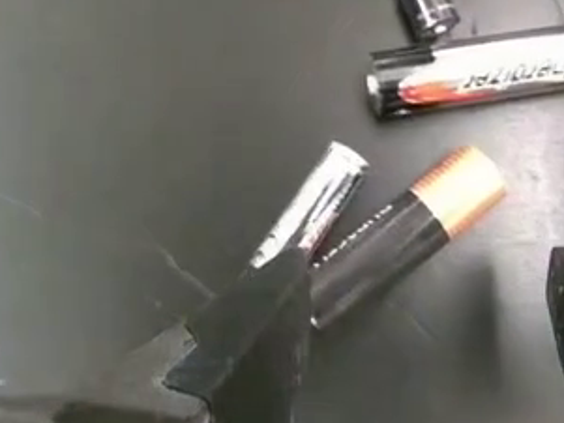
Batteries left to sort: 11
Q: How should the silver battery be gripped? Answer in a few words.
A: Gently, around its sides
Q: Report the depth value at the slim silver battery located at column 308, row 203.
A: 13.1 centimeters
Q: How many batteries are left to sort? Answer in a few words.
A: 11 batteries
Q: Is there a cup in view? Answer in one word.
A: No
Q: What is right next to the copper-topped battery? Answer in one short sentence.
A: A slim silver battery is next to it.
